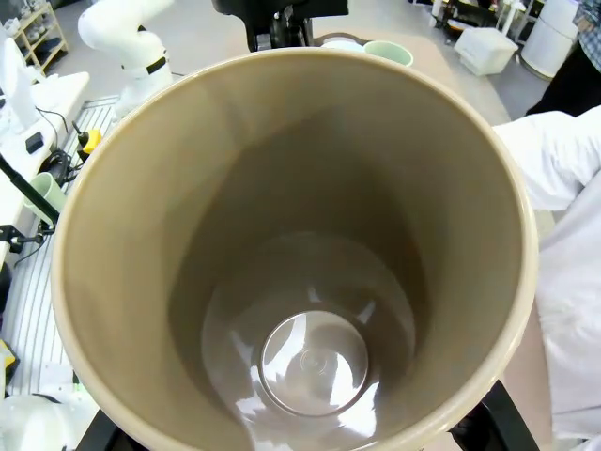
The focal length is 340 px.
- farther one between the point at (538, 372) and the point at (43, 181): point at (43, 181)
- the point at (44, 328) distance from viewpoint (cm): 57.7
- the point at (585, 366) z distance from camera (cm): 33.6
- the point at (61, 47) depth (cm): 237.1
